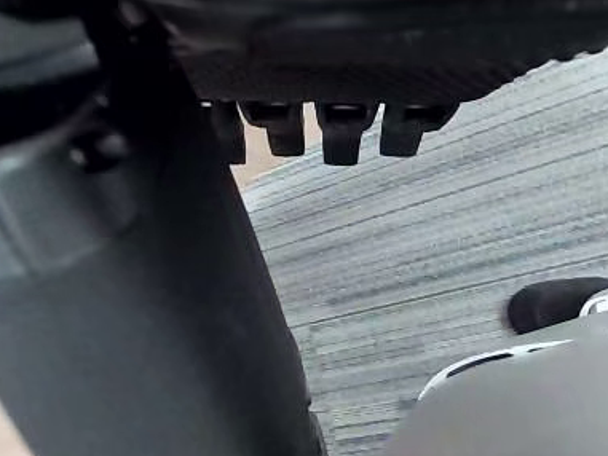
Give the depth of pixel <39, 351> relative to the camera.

I'd say 5.6 centimeters.

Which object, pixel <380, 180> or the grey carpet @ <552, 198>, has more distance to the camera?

That would be pixel <380, 180>.

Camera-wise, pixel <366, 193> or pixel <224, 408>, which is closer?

Pixel <224, 408>, by the look of it.

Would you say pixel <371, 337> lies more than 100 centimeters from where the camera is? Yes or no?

no

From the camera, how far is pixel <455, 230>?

Estimated at 60.4 centimeters.

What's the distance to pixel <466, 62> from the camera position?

The camera is 6.4 centimeters from pixel <466, 62>.

